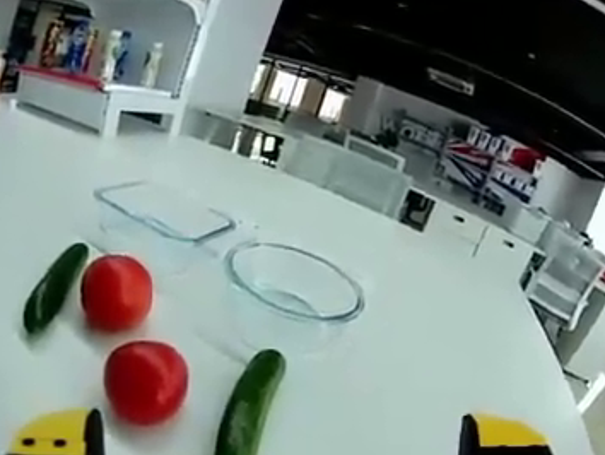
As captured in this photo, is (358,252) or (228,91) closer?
(358,252)

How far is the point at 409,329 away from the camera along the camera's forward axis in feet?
1.681

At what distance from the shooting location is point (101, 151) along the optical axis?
83.5cm

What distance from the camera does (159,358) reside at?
230mm

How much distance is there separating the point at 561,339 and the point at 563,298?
1.961 ft

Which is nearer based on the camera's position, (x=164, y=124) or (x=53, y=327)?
(x=53, y=327)

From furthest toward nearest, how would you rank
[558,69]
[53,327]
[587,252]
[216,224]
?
[558,69], [587,252], [216,224], [53,327]

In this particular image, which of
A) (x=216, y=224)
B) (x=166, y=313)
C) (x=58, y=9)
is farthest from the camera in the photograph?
(x=58, y=9)

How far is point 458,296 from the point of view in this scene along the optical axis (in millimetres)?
711

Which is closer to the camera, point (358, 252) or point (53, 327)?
point (53, 327)

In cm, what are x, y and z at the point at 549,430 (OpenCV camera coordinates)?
(34.9, 27.3, 35.3)

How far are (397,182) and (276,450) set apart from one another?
1075mm

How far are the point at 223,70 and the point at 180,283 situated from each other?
3048 millimetres

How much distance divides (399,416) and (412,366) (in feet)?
0.343

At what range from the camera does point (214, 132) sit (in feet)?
10.809

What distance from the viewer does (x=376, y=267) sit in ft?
2.316

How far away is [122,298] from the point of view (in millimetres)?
293

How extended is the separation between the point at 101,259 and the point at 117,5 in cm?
137.3

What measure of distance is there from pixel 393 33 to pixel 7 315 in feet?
17.553

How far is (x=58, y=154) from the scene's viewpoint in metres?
0.706

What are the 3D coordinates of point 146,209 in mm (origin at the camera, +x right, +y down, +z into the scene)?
(-230, -28, 496)

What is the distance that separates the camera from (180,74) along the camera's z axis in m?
1.202

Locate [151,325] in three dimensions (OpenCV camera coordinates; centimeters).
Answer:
(-15.4, 10.0, 33.6)
